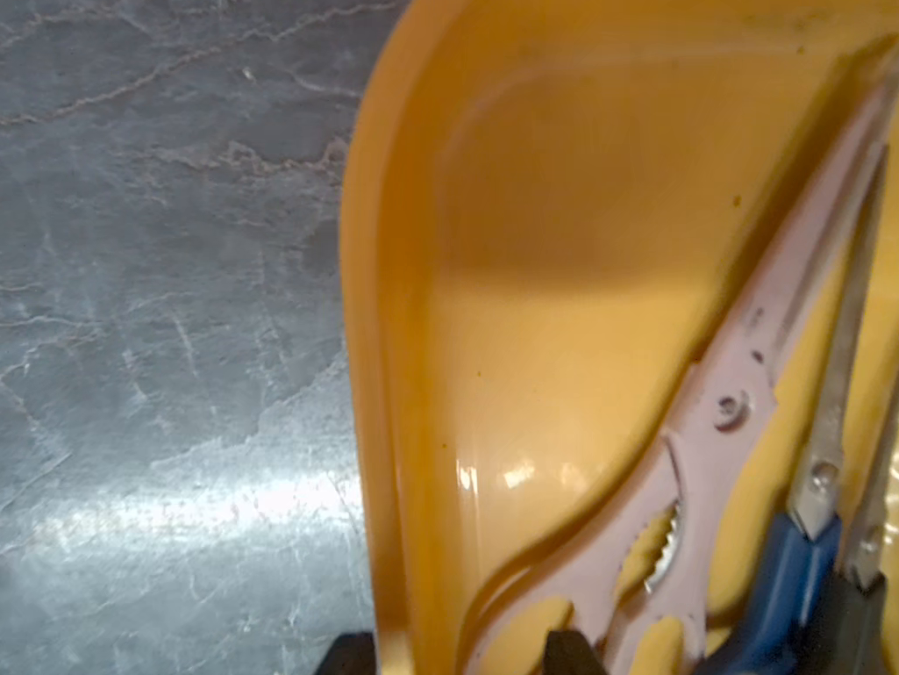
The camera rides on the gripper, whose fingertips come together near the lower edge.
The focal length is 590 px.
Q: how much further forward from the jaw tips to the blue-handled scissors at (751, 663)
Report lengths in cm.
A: 5.5
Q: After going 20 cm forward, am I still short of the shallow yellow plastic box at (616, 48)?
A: nope
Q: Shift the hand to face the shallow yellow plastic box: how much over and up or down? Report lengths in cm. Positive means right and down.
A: (3.8, -8.2)
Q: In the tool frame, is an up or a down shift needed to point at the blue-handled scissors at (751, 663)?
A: down
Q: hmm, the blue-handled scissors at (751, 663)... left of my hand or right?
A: right
